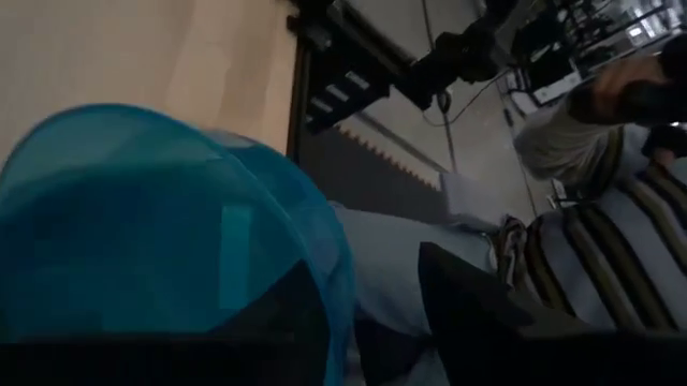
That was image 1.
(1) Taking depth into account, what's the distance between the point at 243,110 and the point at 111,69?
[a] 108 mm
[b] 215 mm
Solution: a
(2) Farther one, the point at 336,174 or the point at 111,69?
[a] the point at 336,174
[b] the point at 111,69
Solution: a
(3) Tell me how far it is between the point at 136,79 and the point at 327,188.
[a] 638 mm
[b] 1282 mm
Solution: b
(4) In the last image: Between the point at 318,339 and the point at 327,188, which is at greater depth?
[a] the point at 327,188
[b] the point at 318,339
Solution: a
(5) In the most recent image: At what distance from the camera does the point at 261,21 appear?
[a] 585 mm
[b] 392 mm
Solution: b
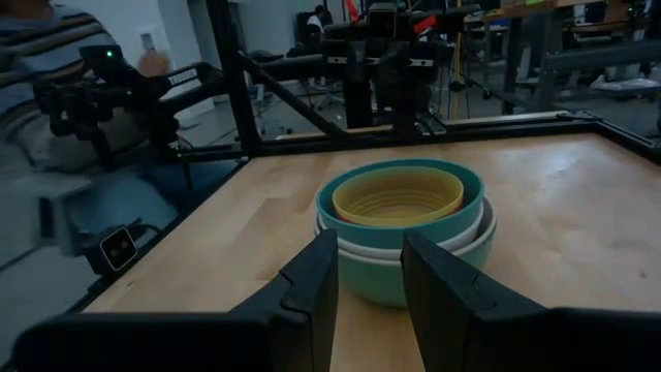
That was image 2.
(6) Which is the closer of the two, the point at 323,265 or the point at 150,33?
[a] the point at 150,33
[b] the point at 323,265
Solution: b
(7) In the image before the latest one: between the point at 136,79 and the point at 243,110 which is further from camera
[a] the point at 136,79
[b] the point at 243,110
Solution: b
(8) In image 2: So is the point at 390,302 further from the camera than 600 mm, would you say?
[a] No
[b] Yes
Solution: a
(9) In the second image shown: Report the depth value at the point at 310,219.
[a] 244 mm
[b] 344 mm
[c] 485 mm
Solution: c
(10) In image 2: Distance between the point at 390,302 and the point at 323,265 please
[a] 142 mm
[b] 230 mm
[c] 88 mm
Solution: b
